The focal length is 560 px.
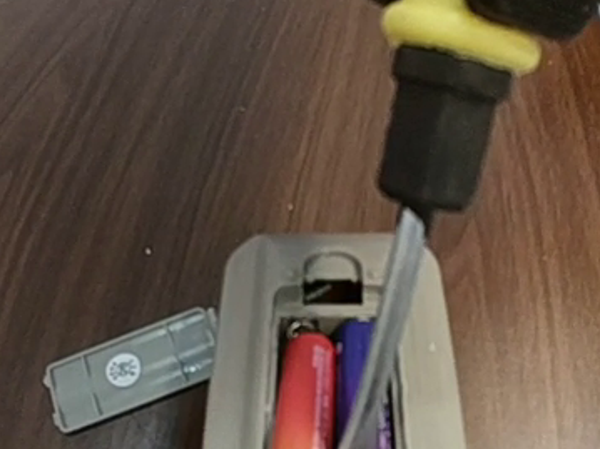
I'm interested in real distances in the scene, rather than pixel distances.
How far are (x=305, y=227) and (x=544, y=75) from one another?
147 millimetres

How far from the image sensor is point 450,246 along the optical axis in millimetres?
191

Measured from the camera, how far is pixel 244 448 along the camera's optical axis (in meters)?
0.090

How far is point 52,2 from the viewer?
30.2 centimetres

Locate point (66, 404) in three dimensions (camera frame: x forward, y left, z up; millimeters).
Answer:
(158, 73, -54)

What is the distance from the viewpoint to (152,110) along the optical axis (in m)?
0.236

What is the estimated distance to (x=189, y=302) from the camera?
0.180 m

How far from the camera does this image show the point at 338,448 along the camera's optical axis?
0.279 ft

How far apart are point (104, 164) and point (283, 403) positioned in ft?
0.512

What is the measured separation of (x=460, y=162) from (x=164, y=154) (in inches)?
6.92

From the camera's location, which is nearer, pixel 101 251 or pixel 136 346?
pixel 136 346

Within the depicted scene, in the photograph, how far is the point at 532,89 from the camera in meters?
0.243

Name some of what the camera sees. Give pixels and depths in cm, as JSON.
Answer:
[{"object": "grey plastic remote control", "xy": [445, 424], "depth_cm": 9.4}, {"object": "small grey rectangular cover plate", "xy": [129, 368], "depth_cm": 16.5}, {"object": "dark wooden desk", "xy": [32, 97], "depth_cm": 24.8}, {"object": "yellow-handled screwdriver", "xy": [442, 132], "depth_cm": 6.0}, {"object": "orange-red battery", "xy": [301, 433], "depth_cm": 8.8}]

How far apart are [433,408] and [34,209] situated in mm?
174

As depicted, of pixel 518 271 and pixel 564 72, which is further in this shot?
pixel 564 72

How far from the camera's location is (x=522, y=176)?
211mm

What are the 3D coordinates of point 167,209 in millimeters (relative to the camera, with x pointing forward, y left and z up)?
(204, 49, 6)

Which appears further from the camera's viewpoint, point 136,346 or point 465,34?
point 136,346
